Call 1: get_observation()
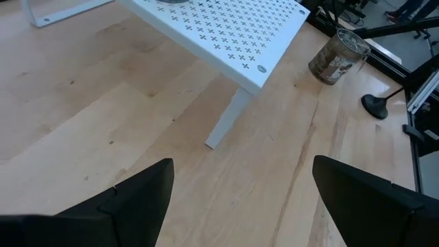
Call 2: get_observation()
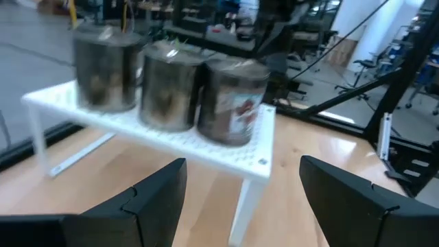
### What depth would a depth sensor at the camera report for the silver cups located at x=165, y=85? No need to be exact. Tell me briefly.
242mm.

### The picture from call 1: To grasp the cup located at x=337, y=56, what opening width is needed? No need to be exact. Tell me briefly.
Around 70mm across.

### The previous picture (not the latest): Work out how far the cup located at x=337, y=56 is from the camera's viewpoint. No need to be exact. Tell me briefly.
Depth: 444mm.

